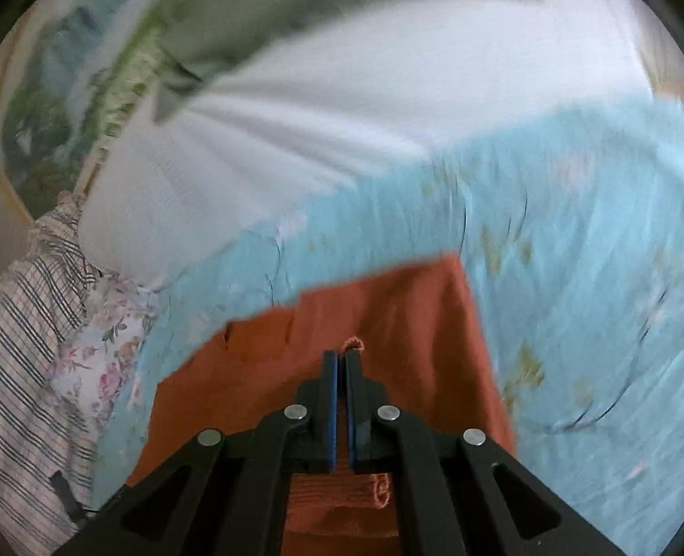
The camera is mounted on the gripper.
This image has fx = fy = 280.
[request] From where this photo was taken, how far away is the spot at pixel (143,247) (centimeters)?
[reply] 54.6 cm
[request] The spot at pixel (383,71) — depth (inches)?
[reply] 12.1 in
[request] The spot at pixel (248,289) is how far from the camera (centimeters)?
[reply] 42.8 cm
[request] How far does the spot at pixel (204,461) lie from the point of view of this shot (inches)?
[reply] 2.1 in
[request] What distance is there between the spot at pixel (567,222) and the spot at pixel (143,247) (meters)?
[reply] 0.773 m
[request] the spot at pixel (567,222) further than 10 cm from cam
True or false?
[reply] true
